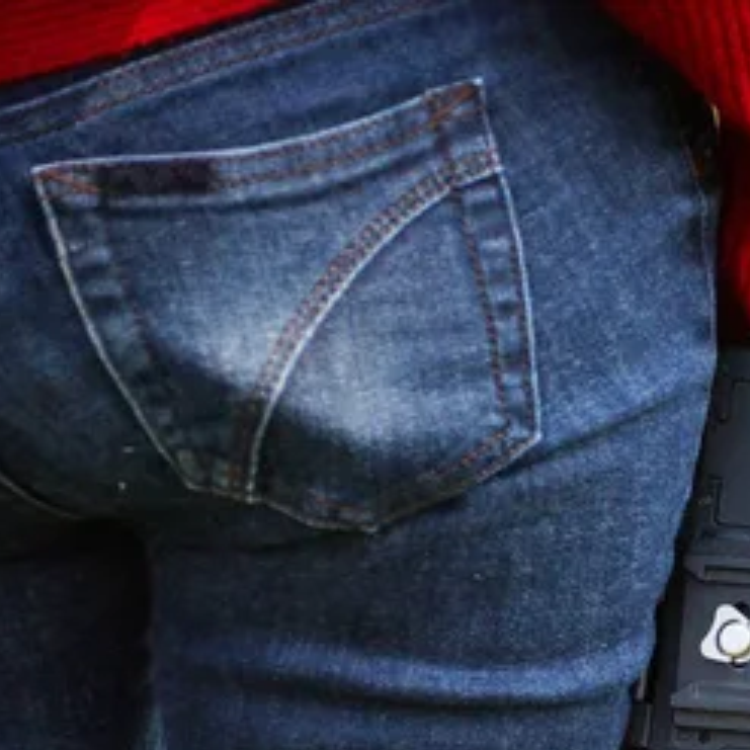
Operator: Edge to edge, how wide is the jeans back pocket at (314, 308) (mm)?
Robot: About 133 millimeters.
Operator: Quick one: depth of the jeans back pocket at (314, 308) (mm)?
Robot: About 1042 millimeters.
